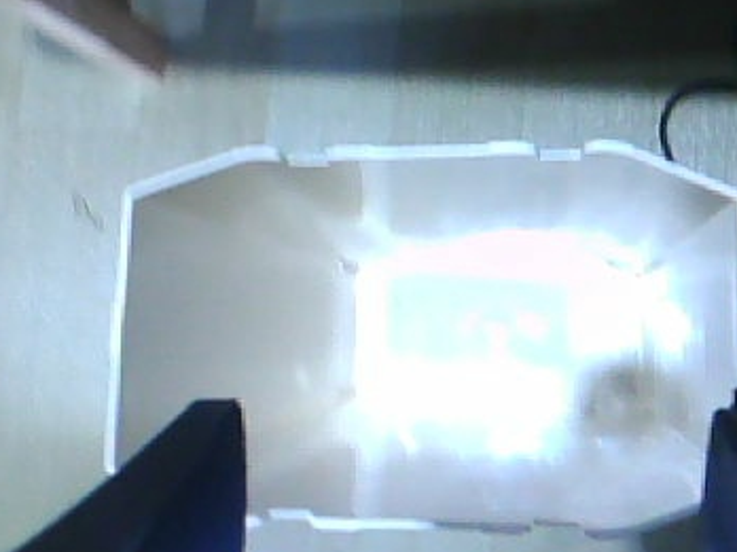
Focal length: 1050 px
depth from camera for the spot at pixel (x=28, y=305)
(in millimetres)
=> The spot at pixel (x=28, y=305) sits about 1050 mm away.
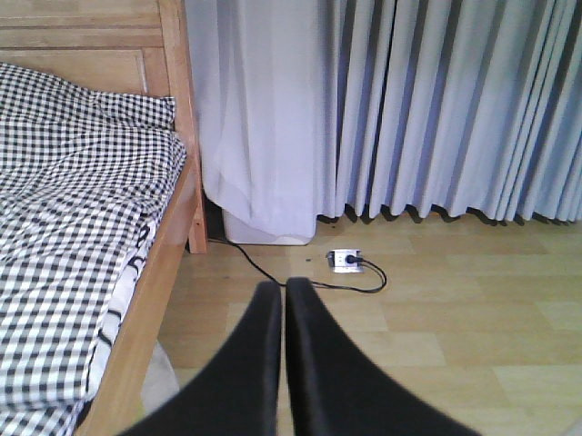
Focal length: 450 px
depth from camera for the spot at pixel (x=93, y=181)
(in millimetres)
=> The spot at pixel (x=93, y=181) sits about 1023 mm away.
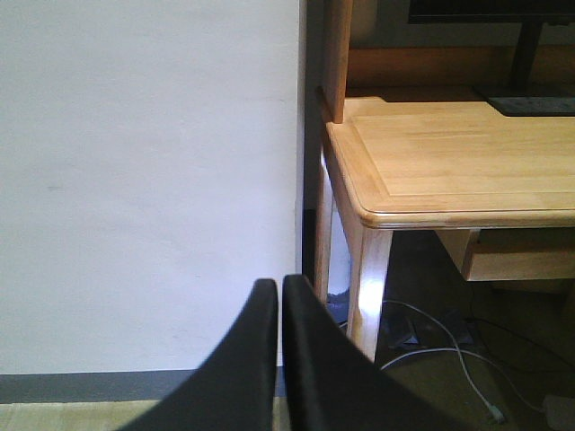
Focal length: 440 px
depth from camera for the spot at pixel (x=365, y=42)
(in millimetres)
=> The spot at pixel (x=365, y=42) sits about 952 mm away.
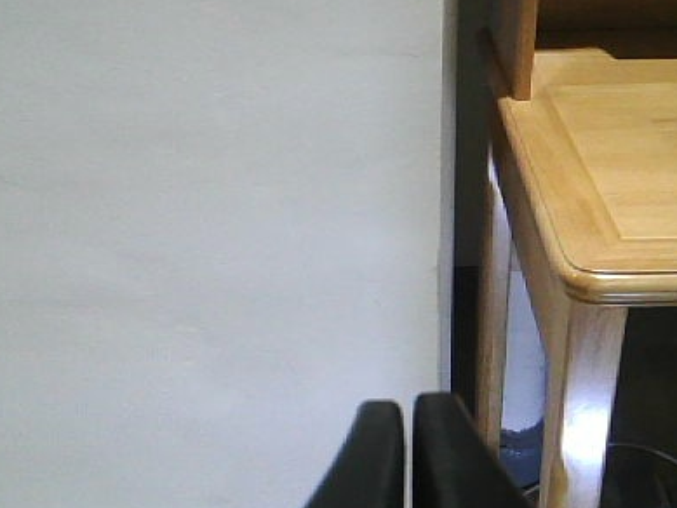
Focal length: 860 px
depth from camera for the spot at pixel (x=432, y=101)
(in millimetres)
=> The spot at pixel (x=432, y=101) sits about 766 mm away.
